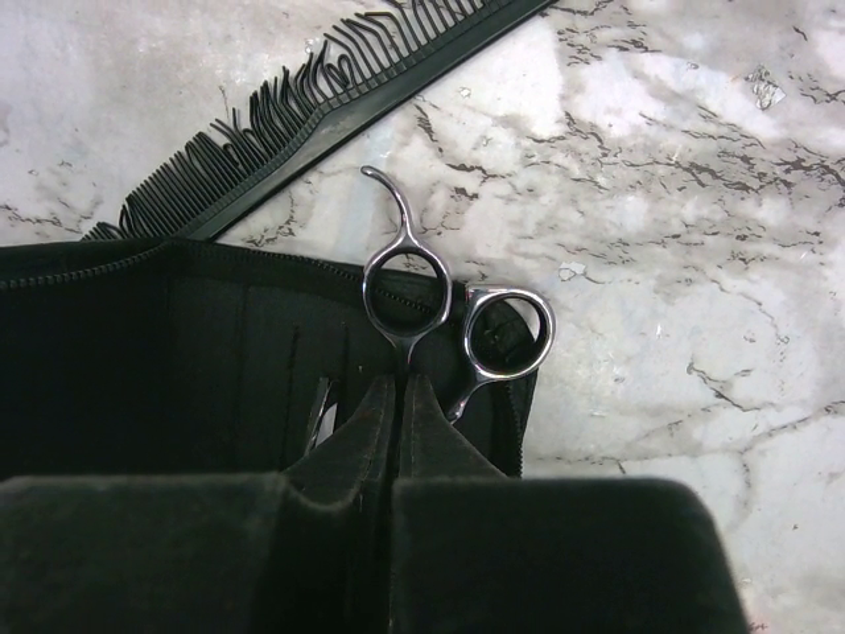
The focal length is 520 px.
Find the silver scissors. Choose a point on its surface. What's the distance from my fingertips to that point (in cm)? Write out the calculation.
Where the fingertips would meet: at (404, 388), depth ≈ 14.9 cm
Silver scissors: at (482, 296), depth ≈ 14.5 cm
Forward = object depth − fingertip depth = 14.5 − 14.9 = -0.4 cm
Right of the fingertips ≈ 2.2 cm
Down from the fingertips ≈ -2.6 cm
Straight-line distance = √(forward² + right² + down²) = √((-0.4)² + 2.2² + (-2.6)²) = 3.4 cm
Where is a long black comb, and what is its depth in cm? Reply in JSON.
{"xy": [379, 58], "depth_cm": 13.1}
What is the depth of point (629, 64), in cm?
13.3
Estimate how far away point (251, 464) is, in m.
0.162
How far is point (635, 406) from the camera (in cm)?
16.2
